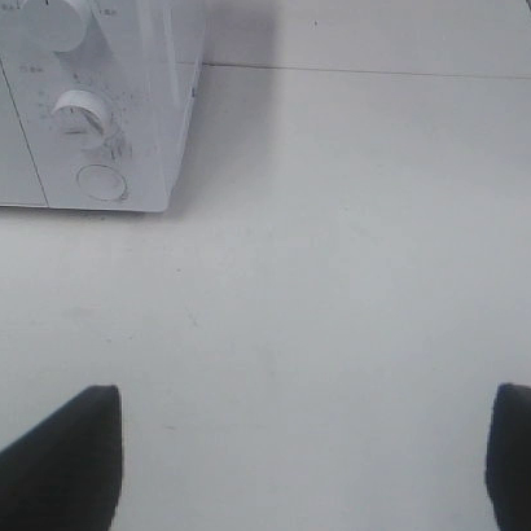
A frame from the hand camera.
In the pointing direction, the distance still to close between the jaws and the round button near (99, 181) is 38.4 cm.
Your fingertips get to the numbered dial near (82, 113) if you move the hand 14.1 cm left, 1.3 cm up and 33.5 cm forward.
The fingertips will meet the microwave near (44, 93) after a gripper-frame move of 16.8 cm left, 2.3 cm up and 34.9 cm forward.
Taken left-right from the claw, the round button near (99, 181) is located 15.0 cm left.
